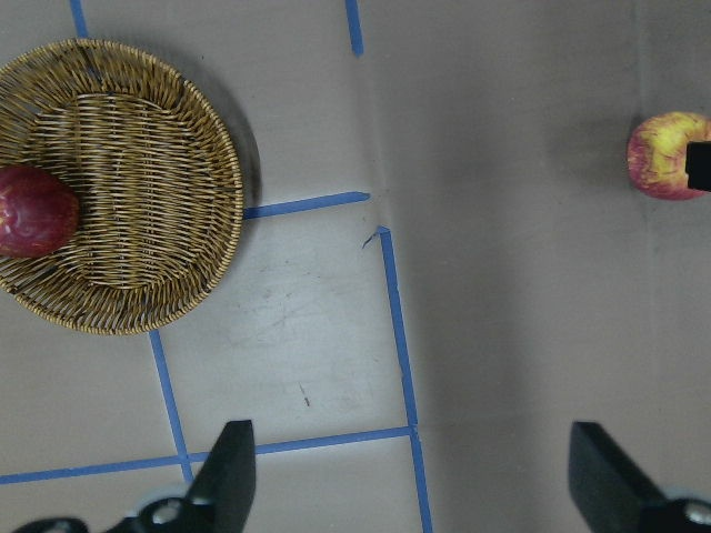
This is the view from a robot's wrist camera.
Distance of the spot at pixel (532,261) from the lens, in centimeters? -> 47.7 cm
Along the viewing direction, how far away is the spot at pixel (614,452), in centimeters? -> 12.0 cm
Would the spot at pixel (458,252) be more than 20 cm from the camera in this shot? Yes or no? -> yes
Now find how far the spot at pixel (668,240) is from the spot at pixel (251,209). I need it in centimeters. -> 38.0 cm
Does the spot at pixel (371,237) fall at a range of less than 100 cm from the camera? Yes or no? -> yes
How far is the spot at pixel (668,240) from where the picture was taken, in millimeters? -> 470 mm
